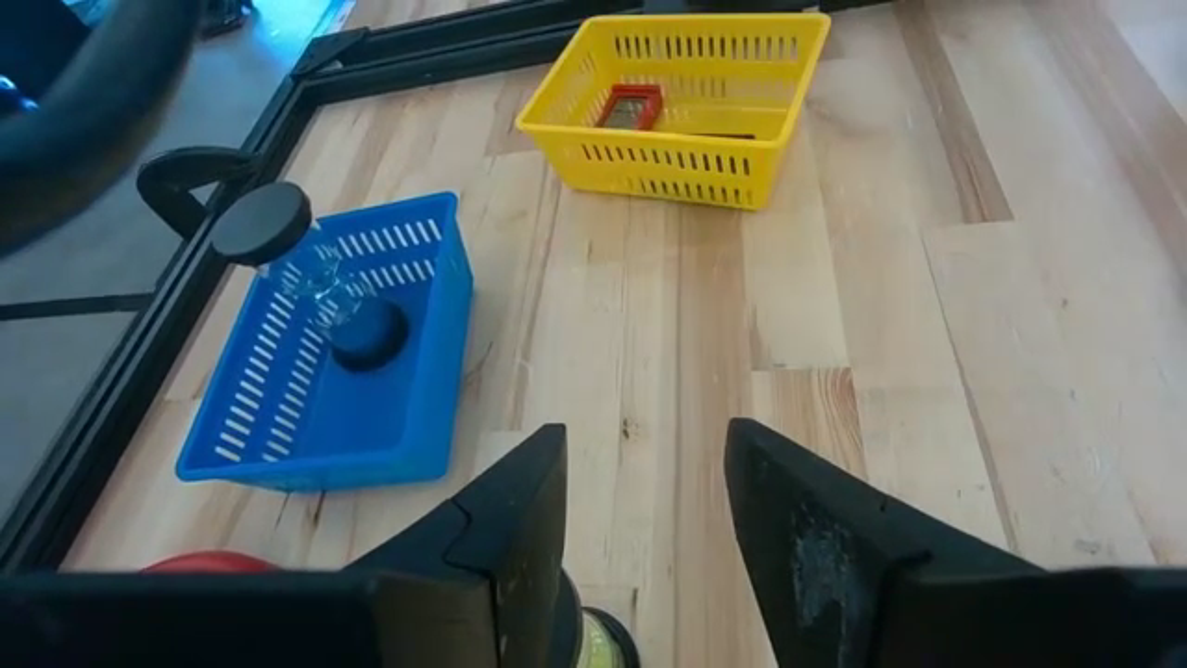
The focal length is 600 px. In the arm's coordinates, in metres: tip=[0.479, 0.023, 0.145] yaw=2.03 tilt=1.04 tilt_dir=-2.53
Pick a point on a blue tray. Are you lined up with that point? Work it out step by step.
Blue tray: at (306, 427)
Spot straight below the gripper: (729, 634)
Gap right in the image ~ -0.209 m
Gap up in the image ~ 0.112 m
Image right, in the arm's axes = (cos(yaw), sin(yaw)) = (cos(2.03), sin(2.03)) = (-0.443, 0.896)
Image up, in the arm's axes = (-sin(yaw), cos(yaw)) = (-0.896, -0.443)
Move = gap right * image right + gap up * image up = -0.209 * (-0.443, 0.896) + 0.112 * (-0.896, -0.443) = (-0.008, -0.237) m
Goal = tip + move = (0.479, 0.023) + (-0.008, -0.237) = (0.471, -0.214) m
Distance to move = sqrt((-0.008)**2 + (-0.237)**2) = 0.237 m
Lined up (within 0.02 m)? 0.237 >= 0.02, so no
